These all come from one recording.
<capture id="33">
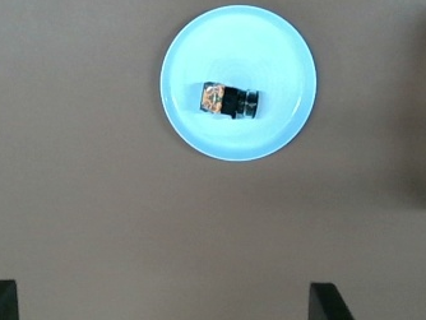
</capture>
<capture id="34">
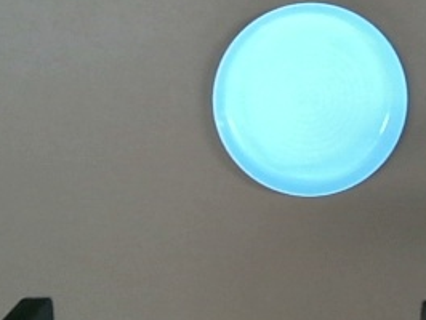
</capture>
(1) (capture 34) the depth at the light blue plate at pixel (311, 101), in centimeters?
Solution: 60.8 cm
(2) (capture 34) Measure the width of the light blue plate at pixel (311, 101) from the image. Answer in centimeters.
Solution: 18.7 cm
